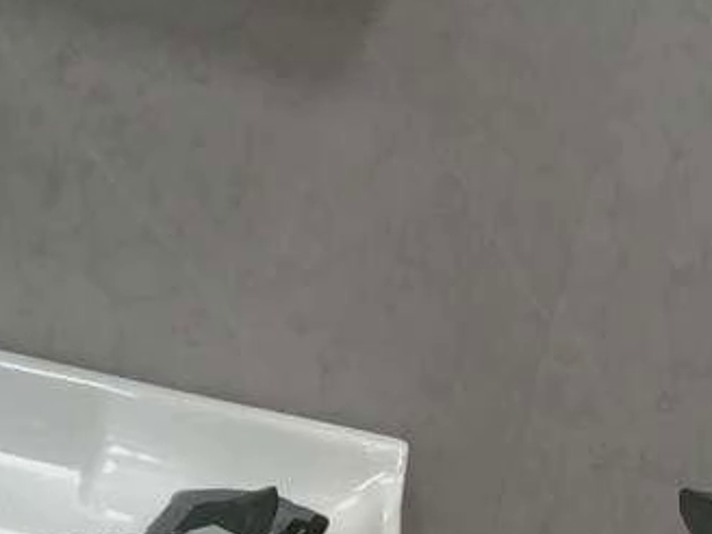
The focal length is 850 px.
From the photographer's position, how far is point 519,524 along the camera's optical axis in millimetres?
662

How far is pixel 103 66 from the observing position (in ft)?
2.011

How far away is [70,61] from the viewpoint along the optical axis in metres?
0.613

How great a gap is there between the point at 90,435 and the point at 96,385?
0.036 m

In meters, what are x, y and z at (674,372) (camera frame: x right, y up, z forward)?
(0.247, -0.082, 0.636)

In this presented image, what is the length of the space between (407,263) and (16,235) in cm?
28.1

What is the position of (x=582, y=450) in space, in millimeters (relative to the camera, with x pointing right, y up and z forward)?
(179, -145, 651)

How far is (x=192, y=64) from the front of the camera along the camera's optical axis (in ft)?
2.005

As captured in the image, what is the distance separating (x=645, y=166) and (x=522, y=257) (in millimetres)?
113

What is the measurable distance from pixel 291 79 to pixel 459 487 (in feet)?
1.099

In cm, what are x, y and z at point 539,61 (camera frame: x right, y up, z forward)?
(13.1, 14.7, 60.4)

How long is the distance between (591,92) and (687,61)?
73 millimetres

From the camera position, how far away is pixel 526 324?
0.636 metres

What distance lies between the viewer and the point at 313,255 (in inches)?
24.85

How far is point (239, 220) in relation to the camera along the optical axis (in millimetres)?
628

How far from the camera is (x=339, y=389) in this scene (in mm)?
647

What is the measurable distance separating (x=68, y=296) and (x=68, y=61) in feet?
0.544

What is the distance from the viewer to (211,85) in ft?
2.013
